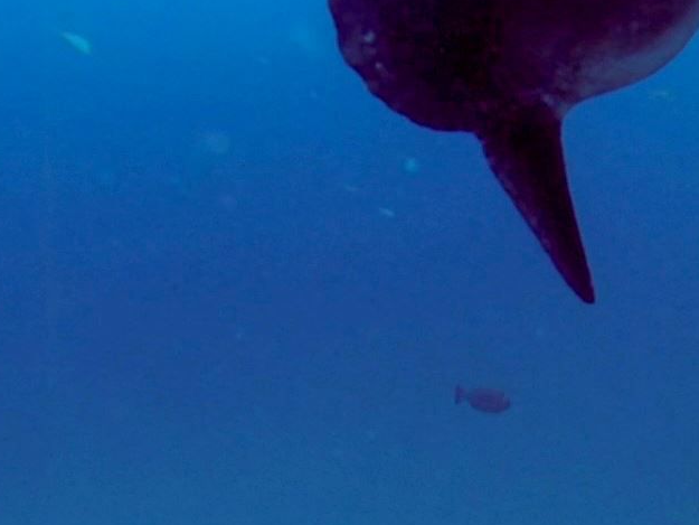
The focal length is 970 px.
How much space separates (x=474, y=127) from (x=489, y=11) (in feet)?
2.06

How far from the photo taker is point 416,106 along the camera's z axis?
4100mm

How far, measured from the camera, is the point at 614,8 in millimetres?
3300

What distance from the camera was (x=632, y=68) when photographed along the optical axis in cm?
360

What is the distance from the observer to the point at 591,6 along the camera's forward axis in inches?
131

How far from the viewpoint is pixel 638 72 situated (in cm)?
367

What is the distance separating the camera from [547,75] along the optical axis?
366 cm

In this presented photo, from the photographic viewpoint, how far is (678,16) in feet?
10.9

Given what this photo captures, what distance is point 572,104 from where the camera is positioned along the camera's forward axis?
3924 mm

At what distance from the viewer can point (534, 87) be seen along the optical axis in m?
3.74

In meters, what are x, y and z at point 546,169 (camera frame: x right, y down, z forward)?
(0.74, -0.36, 3.94)

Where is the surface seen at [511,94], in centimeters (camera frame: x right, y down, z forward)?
(59, -63, 381)

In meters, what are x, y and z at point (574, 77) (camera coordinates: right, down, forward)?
(0.78, -0.66, 3.65)
